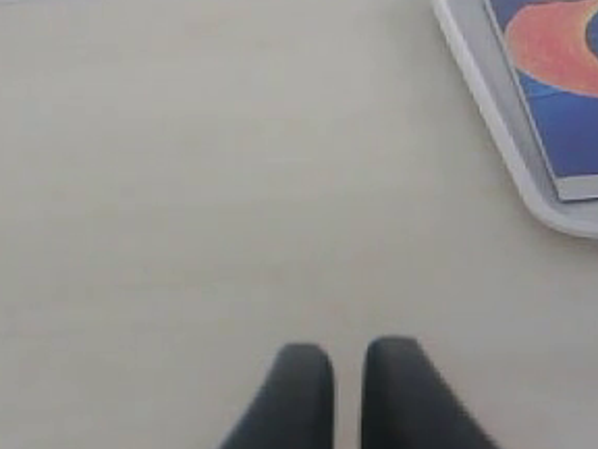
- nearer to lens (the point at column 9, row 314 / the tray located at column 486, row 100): The point at column 9, row 314.
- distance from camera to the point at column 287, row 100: 540 millimetres.
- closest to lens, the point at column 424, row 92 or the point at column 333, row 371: The point at column 333, row 371.
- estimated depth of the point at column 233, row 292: 421 millimetres.
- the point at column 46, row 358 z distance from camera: 405 millimetres.
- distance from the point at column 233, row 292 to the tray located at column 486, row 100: 165 millimetres.
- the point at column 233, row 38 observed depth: 606 millimetres.
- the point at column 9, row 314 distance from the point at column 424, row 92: 235 millimetres.
